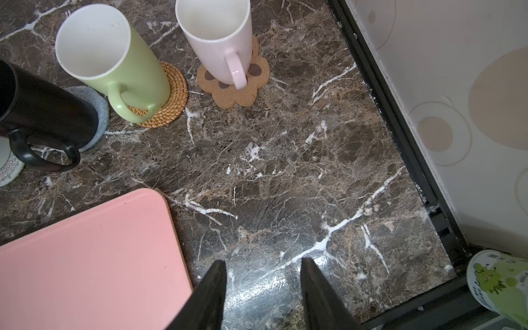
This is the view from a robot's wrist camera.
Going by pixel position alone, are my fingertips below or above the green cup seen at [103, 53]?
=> below
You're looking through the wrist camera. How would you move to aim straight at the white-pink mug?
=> left: 6.6 centimeters, up: 13.5 centimeters
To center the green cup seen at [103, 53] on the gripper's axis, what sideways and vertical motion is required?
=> left: 20.7 centimeters, up: 10.1 centimeters
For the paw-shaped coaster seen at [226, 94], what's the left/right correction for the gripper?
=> left: 6.1 centimeters
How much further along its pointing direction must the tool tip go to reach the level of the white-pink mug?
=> about 23.6 centimeters
